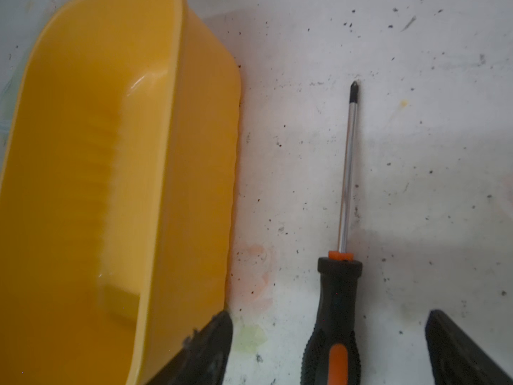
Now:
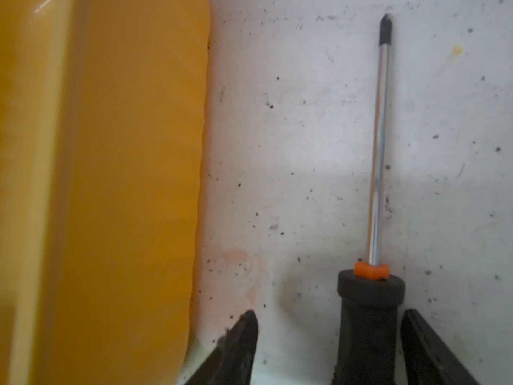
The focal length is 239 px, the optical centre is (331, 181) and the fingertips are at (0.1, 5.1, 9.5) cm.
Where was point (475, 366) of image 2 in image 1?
[416, 327]
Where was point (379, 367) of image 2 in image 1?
[343, 318]
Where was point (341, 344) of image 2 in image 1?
[319, 308]
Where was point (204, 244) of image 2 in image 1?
[235, 241]
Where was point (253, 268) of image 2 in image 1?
[267, 258]
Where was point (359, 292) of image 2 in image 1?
[329, 269]
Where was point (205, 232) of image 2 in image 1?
[236, 233]
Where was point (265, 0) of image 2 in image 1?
[277, 72]
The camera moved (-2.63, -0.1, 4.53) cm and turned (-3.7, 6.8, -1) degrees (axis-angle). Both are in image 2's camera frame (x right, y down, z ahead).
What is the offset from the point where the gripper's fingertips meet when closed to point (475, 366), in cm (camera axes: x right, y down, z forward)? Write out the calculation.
Same point in image 1: (416, 327)
Lens distortion: small
Corrected for the turn = (416, 327) rotated by (3.7, -6.8, 1) degrees = (381, 303)
Parallax in x = 381 − 475 = -94 px
Pixels from centre = 381 − 331 = 50 px
Depth = (focal length × move right − pixels from centre × move ahead) / parallax = (239 × (-2.63) − 50 × 4.53) / (-94) = (-628.57 − 226.5) / (-94) = -855.07 / (-94) = 9.1 cm
Right of the camera ≈ 5.6 cm
Down from the camera ≈ 6.6 cm
Offset = (right, down, depth) − fingertips = (5.6, 6.6, 9.1) − (0.1, 5.1, 9.5) = (5.5, 1.5, -0.4) cm
Would the fingertips close on that exact spot? no
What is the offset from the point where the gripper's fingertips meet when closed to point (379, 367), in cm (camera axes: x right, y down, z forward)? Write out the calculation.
Same point in image 1: (343, 318)
Lens distortion: small
Corrected for the turn = (343, 318) rotated by (3.7, -6.8, 1) degrees = (312, 298)
Parallax in y = 298 − 367 = -69 px
Pixels from centre = 298 − 181 = 117 px
Depth = (focal length × move down − pixels from centre × move ahead) / parallax = (239 × (-0.1) − 117 × 4.53) / (-69) = (-23.9 − 530.01) / (-69) = -553.91 / (-69) = 8.0 cm
Right of the camera ≈ 1.6 cm
Down from the camera ≈ 5.8 cm
Offset = (right, down, depth) − fingertips = (1.6, 5.8, 8.0) − (0.1, 5.1, 9.5) = (1.5, 0.7, -1.5) cm
Would the fingertips close on that exact spot? yes
